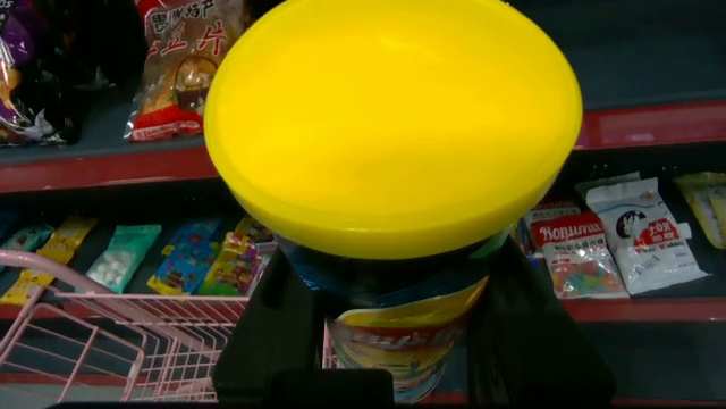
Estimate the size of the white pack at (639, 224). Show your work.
Actual span: about 20.9 cm
Edges: (621, 183), (668, 285)
Span in the image = sqrt((668 - 621)^2 + (285 - 183)^2) = 112 px
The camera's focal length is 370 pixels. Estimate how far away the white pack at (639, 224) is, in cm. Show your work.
Depth = focal length * actual span / span in the image = 370 * 20.9 / 112 = 69.0 cm
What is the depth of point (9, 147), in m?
0.56
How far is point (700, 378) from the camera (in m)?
0.81
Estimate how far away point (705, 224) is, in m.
0.70
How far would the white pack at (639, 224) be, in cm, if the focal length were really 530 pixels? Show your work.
Depth = focal length * actual span / span in the image = 530 * 20.9 / 112 = 98.9 cm
